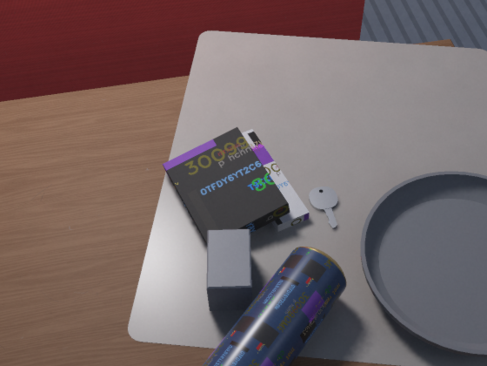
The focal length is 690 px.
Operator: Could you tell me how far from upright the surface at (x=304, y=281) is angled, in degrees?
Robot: 81 deg
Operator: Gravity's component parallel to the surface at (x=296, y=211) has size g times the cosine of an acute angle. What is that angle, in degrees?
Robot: 89 deg
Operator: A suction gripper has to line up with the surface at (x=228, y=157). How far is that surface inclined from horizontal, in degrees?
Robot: 9 deg
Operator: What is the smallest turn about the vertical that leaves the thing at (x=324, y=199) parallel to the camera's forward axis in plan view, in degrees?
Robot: 10 deg
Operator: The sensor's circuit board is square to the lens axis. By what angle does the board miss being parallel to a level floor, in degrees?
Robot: 39 deg
